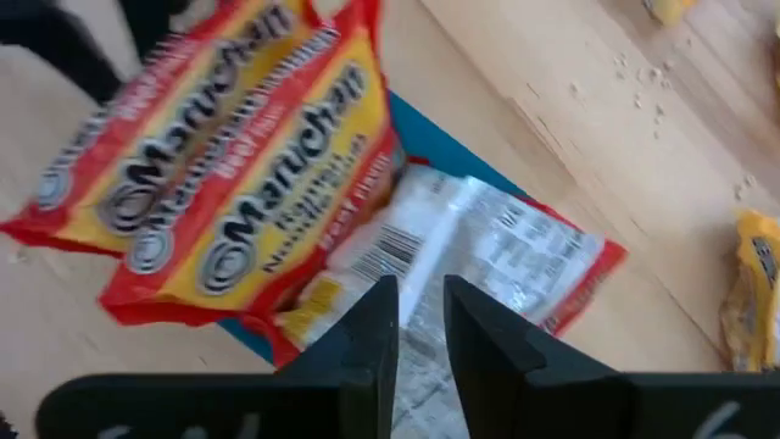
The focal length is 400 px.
In the frame, the blue tray near (427, 142) relative to the red Maruchan packet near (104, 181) is on the right.
Pushing the blue tray near (427, 142) to the red Maruchan packet moves it, in depth from the camera, closer
